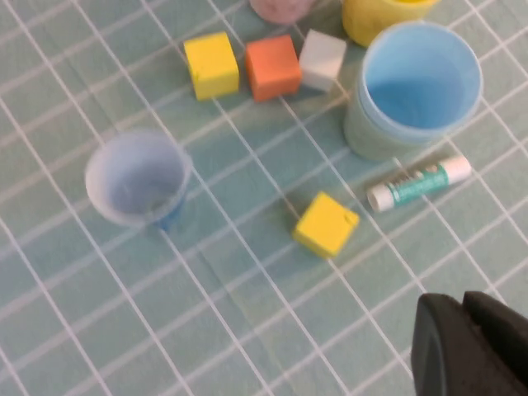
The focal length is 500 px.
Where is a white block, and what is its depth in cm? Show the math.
Location: (323, 58)
Edges: (300, 56), (340, 68)
Apparent size = √((340 - 300)² + (68 - 56)²) = 42 px
Actual size ≈ 3.3 cm
Distance from the camera = focal length × actual size / apparent size = 500 × 3.3 / 42 = 39.3 cm
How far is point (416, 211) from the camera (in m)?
0.412
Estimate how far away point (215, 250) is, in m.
0.393
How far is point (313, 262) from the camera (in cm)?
39.6
